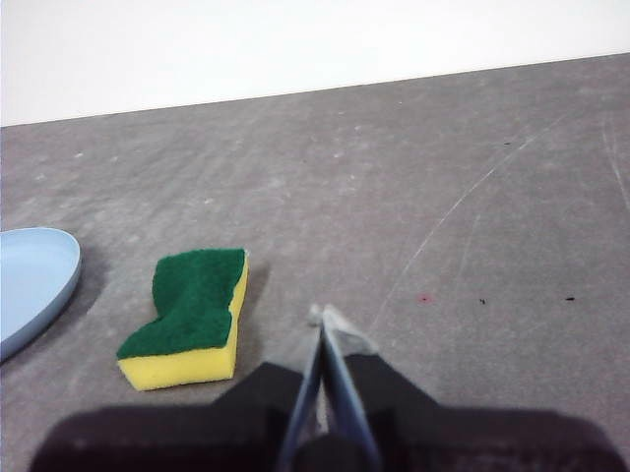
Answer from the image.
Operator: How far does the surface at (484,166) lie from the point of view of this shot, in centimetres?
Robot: It's about 44.3 centimetres away.
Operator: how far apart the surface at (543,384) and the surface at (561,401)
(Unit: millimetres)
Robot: Somewhere around 12 millimetres.
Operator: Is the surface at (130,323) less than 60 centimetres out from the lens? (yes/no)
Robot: yes
